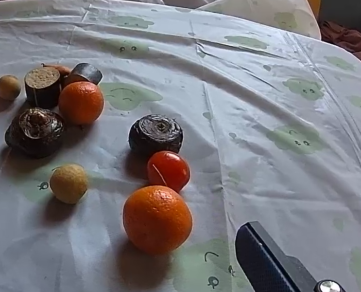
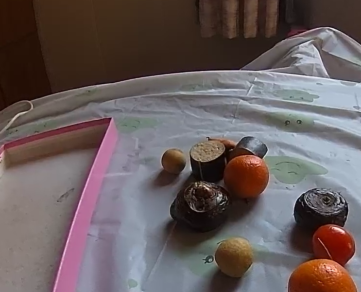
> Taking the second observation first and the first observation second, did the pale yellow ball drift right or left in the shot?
left
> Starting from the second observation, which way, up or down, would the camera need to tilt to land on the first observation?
down
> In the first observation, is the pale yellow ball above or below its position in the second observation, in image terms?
above
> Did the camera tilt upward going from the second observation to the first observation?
no
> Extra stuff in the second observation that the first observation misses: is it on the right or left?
left
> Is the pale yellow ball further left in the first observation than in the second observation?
yes
